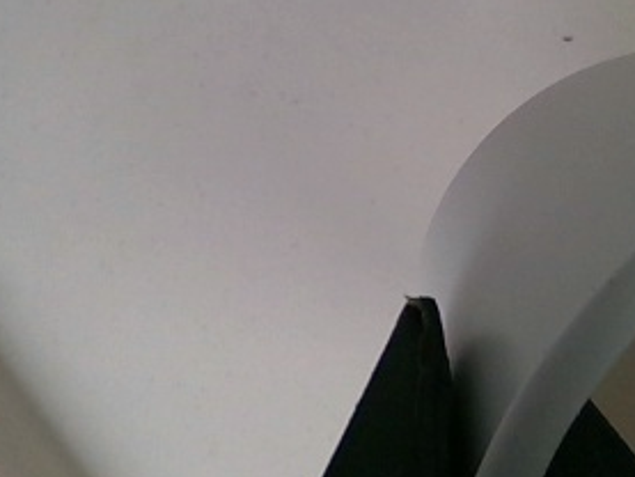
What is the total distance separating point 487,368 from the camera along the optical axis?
8.2 centimetres

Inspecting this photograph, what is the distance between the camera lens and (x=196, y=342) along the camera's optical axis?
0.211m

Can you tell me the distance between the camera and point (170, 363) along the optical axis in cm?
21.1

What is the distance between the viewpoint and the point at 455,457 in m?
0.078

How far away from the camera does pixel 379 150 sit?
0.203 m

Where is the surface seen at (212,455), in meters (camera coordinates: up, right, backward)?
(-0.048, -0.023, -0.213)

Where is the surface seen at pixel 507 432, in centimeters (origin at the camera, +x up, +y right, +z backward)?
(-1.4, 1.4, -7.0)

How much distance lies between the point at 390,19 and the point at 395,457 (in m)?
0.141

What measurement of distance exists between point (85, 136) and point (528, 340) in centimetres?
15.3

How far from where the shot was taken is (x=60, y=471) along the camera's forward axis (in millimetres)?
215

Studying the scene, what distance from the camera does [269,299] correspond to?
0.208 metres

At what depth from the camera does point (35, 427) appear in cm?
21.4

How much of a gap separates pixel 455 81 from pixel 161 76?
65mm

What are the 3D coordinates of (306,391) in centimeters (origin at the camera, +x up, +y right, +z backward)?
(-3.4, -0.2, -21.0)

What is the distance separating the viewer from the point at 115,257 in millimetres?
209

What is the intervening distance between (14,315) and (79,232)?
0.023 meters

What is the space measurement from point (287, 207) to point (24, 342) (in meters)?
0.066

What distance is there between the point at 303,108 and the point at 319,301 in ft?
0.141
